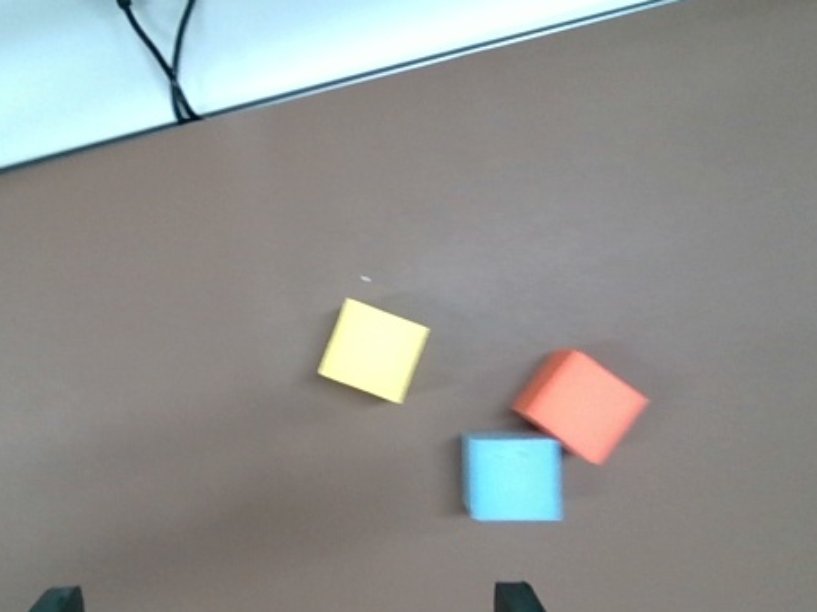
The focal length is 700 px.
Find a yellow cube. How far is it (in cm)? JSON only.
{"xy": [374, 350], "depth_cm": 50.9}
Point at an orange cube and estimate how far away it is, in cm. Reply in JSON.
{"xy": [577, 402], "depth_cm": 50.0}
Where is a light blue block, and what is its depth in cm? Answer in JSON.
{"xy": [509, 467], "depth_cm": 50.5}
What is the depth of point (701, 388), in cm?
55.2
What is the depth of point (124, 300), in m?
0.583
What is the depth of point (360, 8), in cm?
58.2
